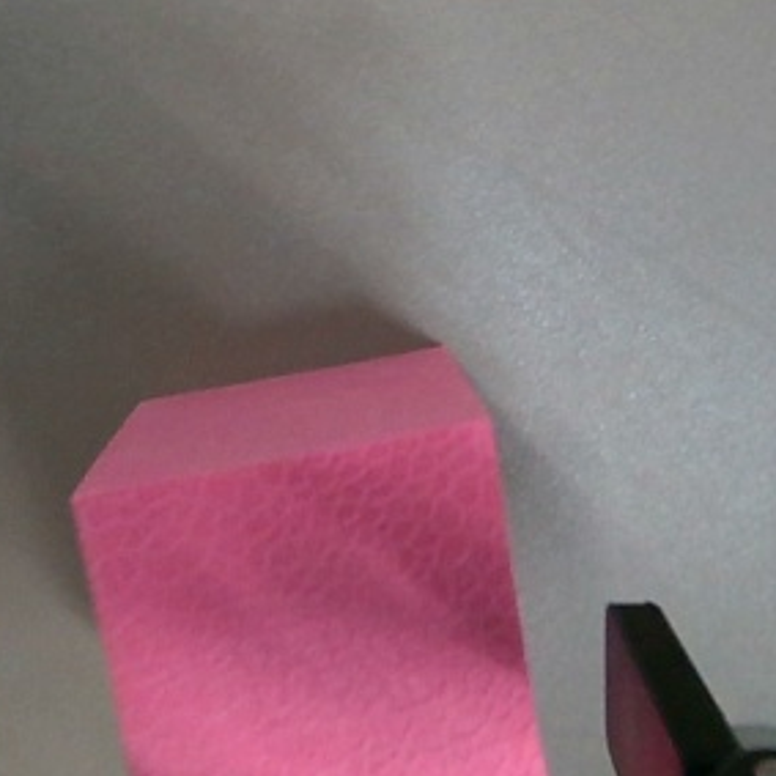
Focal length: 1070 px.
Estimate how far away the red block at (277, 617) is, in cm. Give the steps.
True size: about 5.9 cm
Endpoints: (105, 652), (511, 571)
Size in the image = sqrt((511 - 105)^2 + (652 - 571)^2) = 414 px
Distance from the camera = focal length * true size / size in the image = 1070 * 5.9 / 414 = 15.2 cm
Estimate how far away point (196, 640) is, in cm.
15.0
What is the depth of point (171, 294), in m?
0.205
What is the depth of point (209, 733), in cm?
15.1
